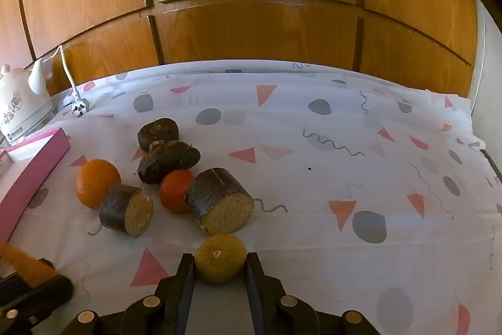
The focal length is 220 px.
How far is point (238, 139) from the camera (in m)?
0.210
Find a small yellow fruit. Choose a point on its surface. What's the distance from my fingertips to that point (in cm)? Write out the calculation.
Where the fingertips would meet: pixel (220, 261), depth: about 12.9 cm
Small yellow fruit: pixel (220, 255), depth: about 10.7 cm
Ahead = object depth - fingertip depth = 10.7 - 12.9 = -2.2 cm
Right of the fingertips: about 0.0 cm
Down from the fingertips: about -0.9 cm
Straight-line distance = sqrt(ahead^2 + right^2 + down^2) = sqrt((-2.2)^2 + 0.0^2 + (-0.9)^2) = 2.4 cm
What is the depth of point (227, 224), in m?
0.130
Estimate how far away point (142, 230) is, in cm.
14.1
